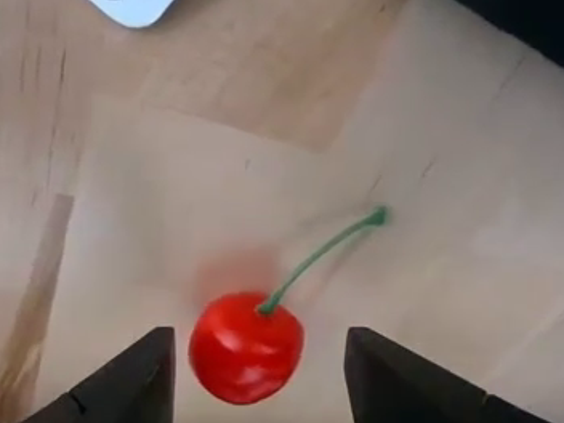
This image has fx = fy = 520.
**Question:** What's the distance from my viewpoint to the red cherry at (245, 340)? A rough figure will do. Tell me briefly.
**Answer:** 11 centimeters, roughly.

